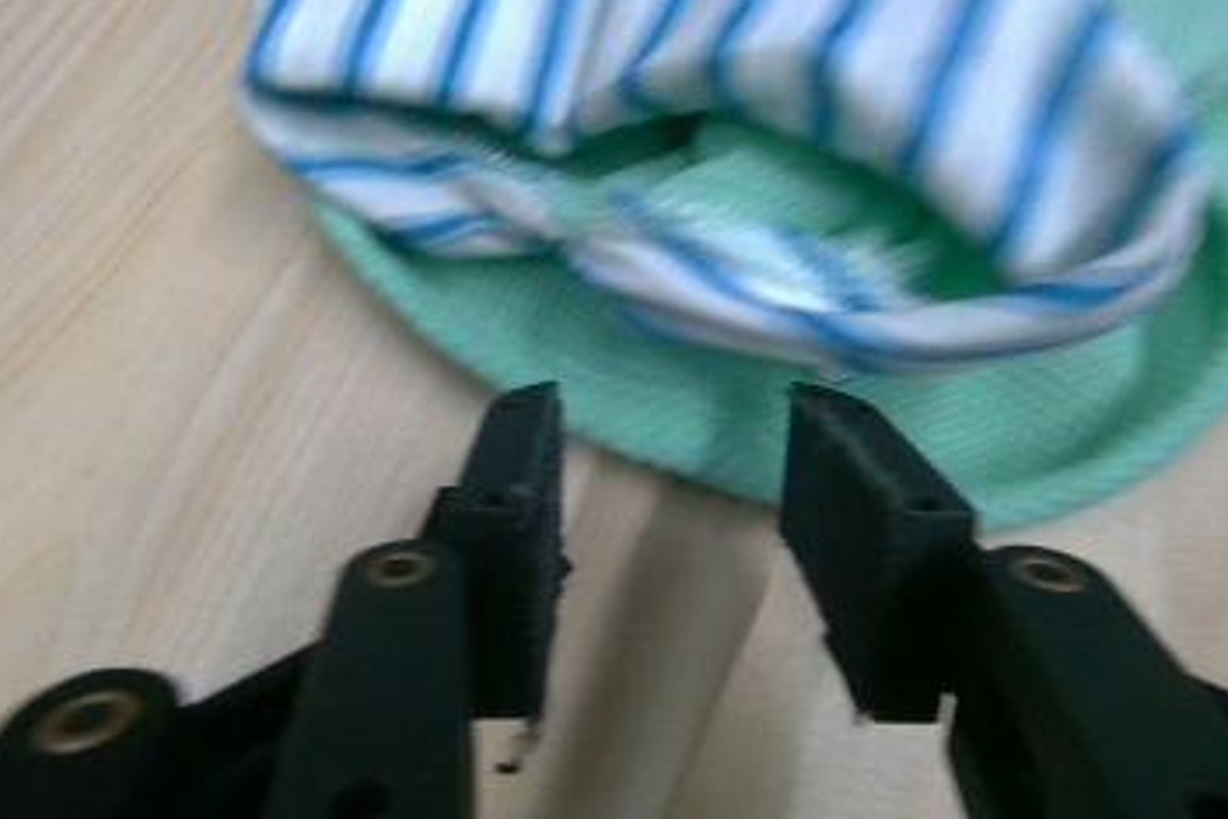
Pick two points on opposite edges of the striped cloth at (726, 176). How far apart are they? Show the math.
True span ≈ 12.0 cm
Endpoints: (302, 176), (1205, 176)
Span in pixels = 1205 − 302 = 903 px
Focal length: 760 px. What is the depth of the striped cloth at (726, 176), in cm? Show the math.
Distance = focal length × true span ÷ span in pixels = 760 × 12.0 ÷ 903 = 10.1 cm
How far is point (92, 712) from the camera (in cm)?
5.5
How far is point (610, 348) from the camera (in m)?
0.12
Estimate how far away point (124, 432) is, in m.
0.12
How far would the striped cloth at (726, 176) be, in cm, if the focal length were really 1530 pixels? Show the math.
Distance = focal length × true span ÷ span in pixels = 1530 × 12.0 ÷ 903 = 20.3 cm
